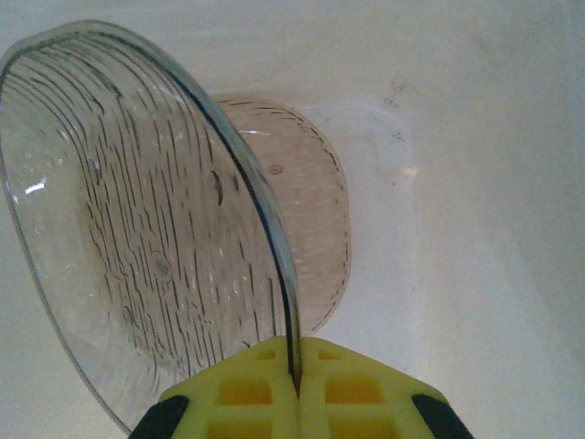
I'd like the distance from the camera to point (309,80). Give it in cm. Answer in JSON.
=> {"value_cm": 20.9}
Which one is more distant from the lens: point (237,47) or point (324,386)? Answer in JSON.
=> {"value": "point (237,47)"}
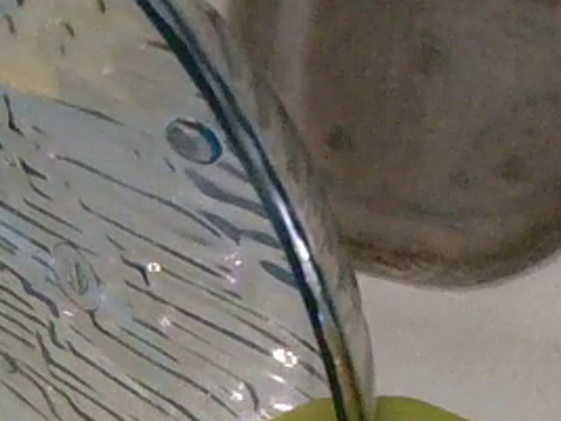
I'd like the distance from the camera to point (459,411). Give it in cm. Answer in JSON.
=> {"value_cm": 29.1}
